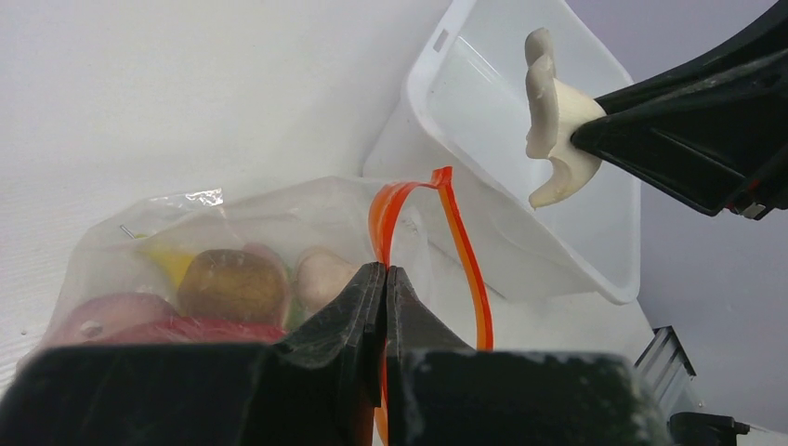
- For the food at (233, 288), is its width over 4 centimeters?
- yep
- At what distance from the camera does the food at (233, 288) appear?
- approx. 11.4 inches
